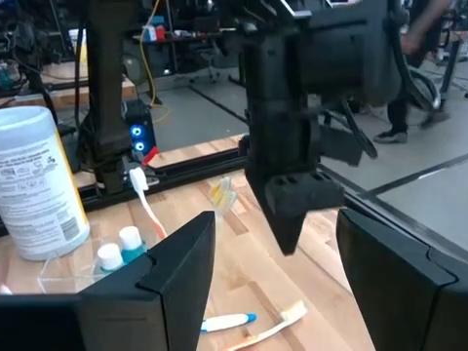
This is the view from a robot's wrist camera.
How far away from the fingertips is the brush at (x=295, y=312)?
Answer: Approximately 32.0 centimetres.
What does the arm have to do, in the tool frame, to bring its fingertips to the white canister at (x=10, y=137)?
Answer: Left 31.6 centimetres, down 4.4 centimetres and forward 28.9 centimetres.
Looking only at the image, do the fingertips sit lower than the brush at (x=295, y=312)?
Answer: No.
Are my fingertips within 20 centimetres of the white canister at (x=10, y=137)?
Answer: No.
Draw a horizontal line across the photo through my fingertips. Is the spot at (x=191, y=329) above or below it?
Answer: Below.
